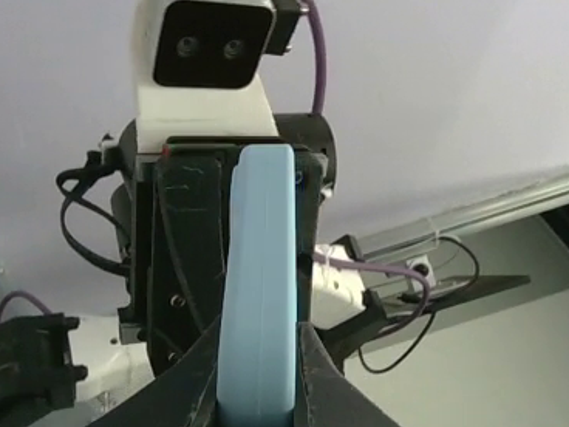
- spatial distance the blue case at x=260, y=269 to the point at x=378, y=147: 78cm
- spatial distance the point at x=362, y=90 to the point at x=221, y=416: 75cm
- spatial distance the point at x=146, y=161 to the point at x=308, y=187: 6cm
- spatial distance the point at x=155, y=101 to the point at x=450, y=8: 62cm
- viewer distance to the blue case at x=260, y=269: 10cm
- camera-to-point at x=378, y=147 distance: 86cm
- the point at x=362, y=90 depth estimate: 80cm
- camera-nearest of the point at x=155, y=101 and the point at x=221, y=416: The point at x=221, y=416
